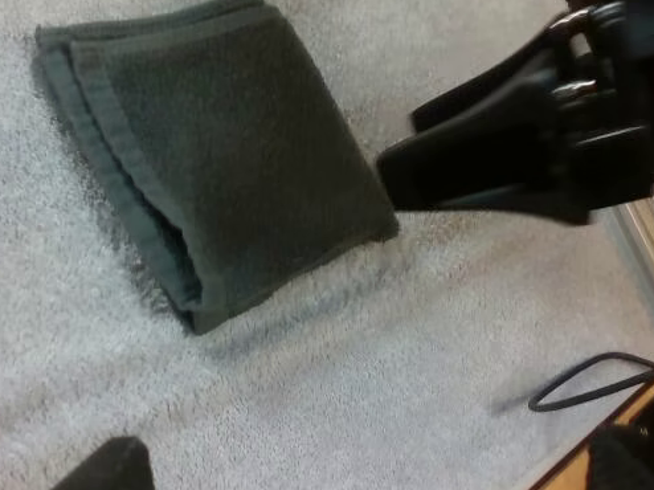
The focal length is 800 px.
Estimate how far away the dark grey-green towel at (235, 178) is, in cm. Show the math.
Actual size ≈ 15.0 cm
Edges: (149, 19), (290, 278)
Size in pixels = √((290 - 149)² + (278 - 19)²) = 295 px
Distance from the camera = focal length · actual size / size in pixels = 800 · 15.0 / 295 = 40.7 cm
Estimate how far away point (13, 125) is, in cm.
36.0
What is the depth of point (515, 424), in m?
0.48
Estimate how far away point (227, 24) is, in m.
0.43
